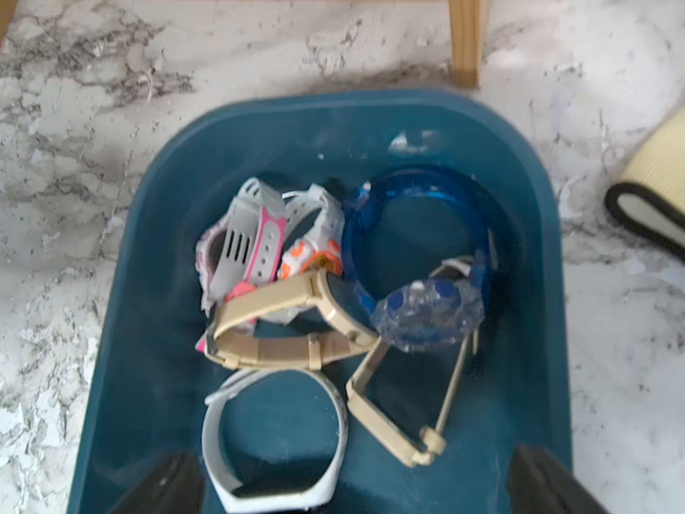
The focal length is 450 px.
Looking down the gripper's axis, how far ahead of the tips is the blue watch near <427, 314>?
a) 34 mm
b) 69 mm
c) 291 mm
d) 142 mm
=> b
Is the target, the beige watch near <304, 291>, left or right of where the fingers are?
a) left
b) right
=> a
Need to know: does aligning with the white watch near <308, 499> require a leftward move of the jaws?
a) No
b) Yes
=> b
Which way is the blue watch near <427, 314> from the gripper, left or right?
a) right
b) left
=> a
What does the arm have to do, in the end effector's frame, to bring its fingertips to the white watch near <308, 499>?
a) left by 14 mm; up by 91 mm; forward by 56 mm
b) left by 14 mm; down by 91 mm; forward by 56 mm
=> b
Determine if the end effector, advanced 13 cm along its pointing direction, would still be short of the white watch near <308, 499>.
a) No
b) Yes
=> a
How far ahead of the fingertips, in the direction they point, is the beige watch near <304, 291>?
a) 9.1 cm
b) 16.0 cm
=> a
